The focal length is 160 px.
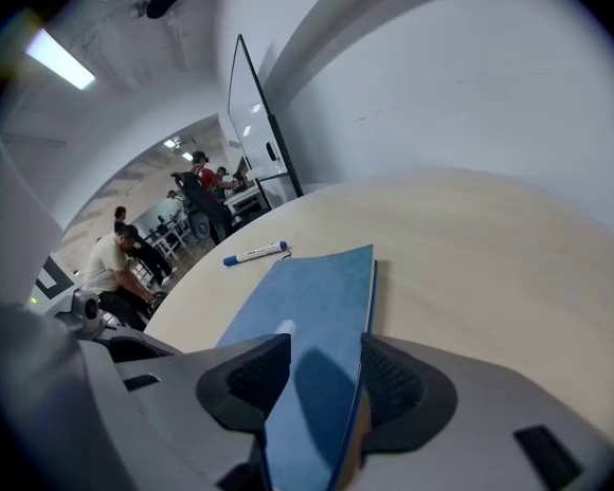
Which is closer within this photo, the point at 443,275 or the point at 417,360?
the point at 417,360

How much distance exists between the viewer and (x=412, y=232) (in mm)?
196

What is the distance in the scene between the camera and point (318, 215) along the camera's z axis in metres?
0.385

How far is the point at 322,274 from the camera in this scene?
0.175 m

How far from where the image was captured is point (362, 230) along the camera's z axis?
0.819 ft

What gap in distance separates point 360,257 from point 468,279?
11.1 cm

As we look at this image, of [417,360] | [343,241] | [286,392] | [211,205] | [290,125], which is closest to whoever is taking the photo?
[417,360]

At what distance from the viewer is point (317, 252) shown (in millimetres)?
244

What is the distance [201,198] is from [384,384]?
1.719m

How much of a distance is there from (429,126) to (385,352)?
2.385ft

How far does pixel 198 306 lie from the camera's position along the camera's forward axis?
241mm

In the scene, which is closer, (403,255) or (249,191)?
(403,255)

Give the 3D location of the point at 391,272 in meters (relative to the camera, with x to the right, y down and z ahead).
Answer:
(0.089, 0.028, 0.153)

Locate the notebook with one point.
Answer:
(319, 301)

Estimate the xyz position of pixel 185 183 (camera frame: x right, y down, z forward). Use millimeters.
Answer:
(-1073, -552, 1206)

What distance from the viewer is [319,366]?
103 millimetres

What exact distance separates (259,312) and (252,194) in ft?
8.414

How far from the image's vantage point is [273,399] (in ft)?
0.246
